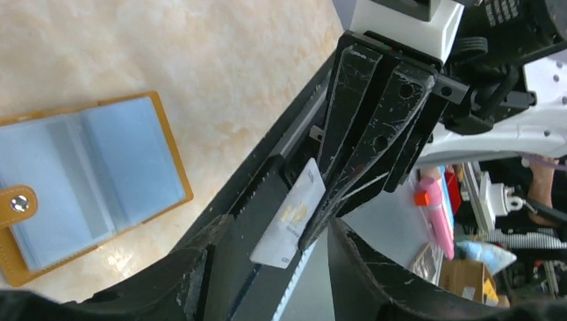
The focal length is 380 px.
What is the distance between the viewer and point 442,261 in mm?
951

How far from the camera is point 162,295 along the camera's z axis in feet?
0.233

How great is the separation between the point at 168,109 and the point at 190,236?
0.120 meters

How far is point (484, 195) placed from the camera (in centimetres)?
133.6

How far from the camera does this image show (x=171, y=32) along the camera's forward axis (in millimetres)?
369

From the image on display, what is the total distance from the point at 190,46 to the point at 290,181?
20.0 centimetres

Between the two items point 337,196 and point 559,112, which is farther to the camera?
point 559,112

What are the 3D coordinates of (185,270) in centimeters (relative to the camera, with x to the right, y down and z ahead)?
(-2.3, 2.6, 8.8)

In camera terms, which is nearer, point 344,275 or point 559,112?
point 344,275

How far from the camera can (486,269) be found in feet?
9.334

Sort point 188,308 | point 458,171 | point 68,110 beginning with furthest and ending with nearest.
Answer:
1. point 458,171
2. point 68,110
3. point 188,308

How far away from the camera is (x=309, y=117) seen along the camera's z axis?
0.547 m

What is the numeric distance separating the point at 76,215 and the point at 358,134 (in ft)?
0.655

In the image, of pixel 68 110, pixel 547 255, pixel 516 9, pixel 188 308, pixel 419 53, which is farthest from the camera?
pixel 547 255

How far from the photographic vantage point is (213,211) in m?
0.378

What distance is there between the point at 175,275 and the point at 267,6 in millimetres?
477

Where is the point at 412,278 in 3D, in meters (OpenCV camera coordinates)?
(0.029, 0.027, 0.086)

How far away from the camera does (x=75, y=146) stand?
269 millimetres

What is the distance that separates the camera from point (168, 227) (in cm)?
33.2

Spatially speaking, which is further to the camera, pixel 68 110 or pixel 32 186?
pixel 68 110

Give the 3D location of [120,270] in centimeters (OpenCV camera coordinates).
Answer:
(-12.7, 8.6, 29.0)

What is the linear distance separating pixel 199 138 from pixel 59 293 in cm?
18.3

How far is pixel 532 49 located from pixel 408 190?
2.016 feet
